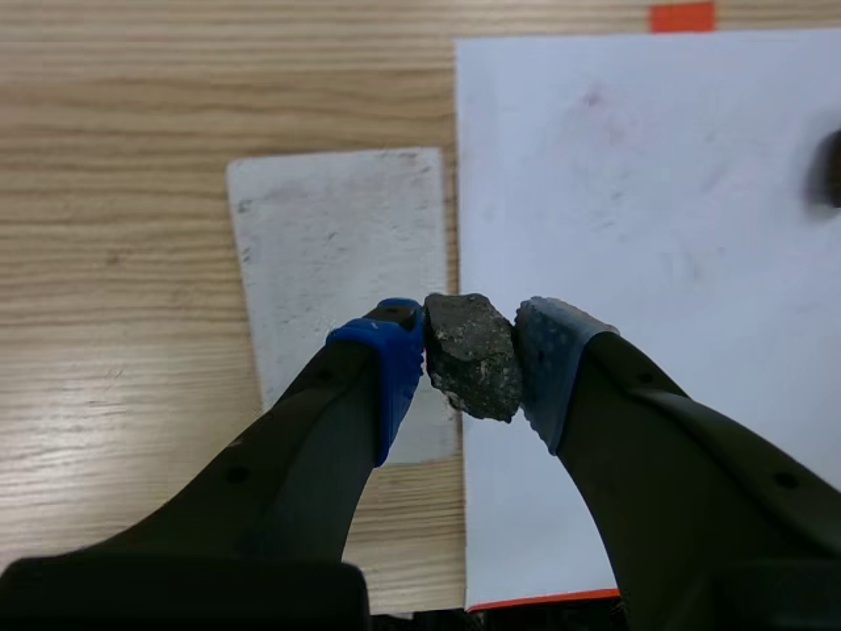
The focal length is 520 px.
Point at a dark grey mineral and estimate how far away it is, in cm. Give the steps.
Pixel: (471, 360)
Edge pixels: (473, 295), (473, 416)
Apparent size = 416 − 295 = 121 px
Actual size ≈ 3.1 cm
Distance from the camera = focal length × actual size ÷ apparent size = 520 × 3.1 ÷ 121 = 13.3 cm
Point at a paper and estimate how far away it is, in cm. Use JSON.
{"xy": [635, 167], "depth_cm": 16.1}
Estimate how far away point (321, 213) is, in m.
0.148
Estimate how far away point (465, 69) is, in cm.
15.1
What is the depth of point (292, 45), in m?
0.147
